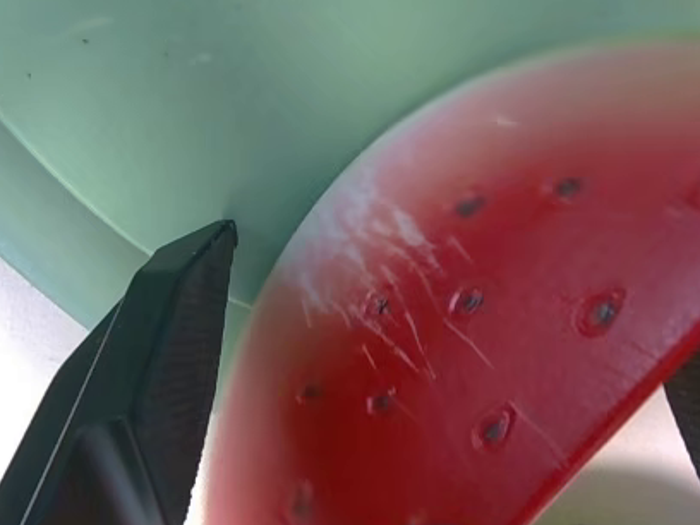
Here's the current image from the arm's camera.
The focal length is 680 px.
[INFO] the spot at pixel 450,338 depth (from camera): 0.094 meters
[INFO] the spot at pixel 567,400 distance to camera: 0.083 meters
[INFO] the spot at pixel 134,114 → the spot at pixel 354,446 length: 0.074 meters
